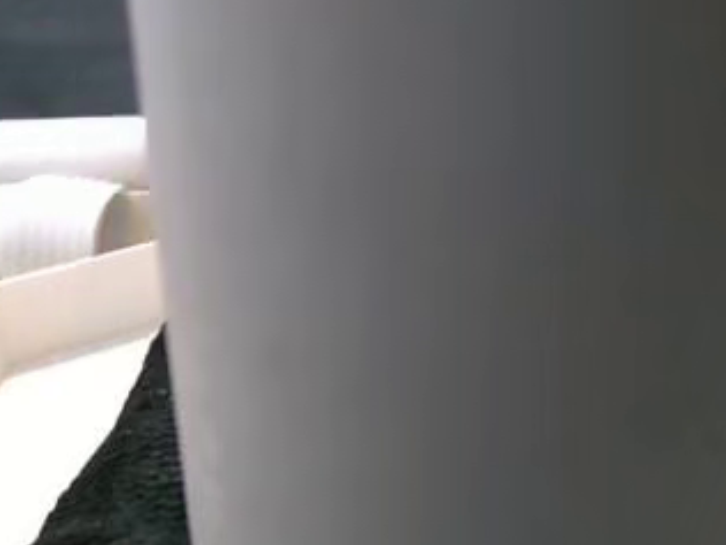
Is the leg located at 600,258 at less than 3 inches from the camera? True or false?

true

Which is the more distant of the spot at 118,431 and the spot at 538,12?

The spot at 118,431 is more distant.

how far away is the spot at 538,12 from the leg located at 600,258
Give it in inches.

Approximately 0.5 inches.

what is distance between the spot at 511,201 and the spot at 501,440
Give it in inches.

It comes to 0.6 inches.

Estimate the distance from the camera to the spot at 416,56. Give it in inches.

Roughly 1.8 inches from the viewpoint.

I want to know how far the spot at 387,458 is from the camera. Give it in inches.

Depth: 2.2 inches.

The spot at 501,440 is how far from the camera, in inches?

Close to 2.1 inches.

